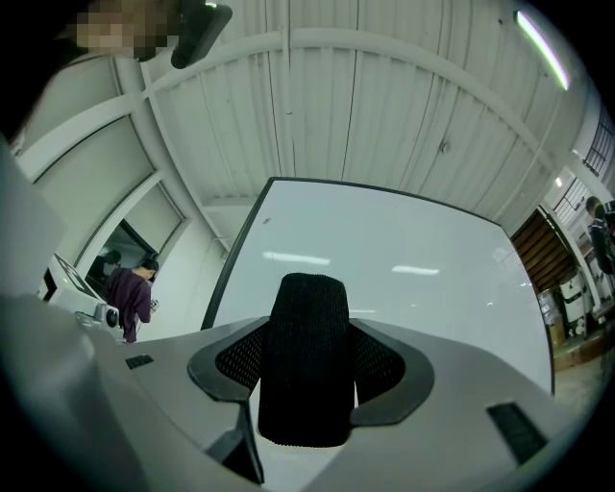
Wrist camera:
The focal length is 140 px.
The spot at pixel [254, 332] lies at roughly 8.7 centimeters from the camera.
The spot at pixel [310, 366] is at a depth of 7.9 centimeters.
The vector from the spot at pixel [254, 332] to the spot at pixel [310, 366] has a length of 4.4 centimeters.
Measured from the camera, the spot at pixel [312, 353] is 8.4 centimeters away.
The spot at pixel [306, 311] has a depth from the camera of 9.9 centimeters.
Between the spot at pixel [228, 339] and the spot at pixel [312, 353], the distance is 5.5 centimeters.
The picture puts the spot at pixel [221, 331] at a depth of 7.8 centimeters.
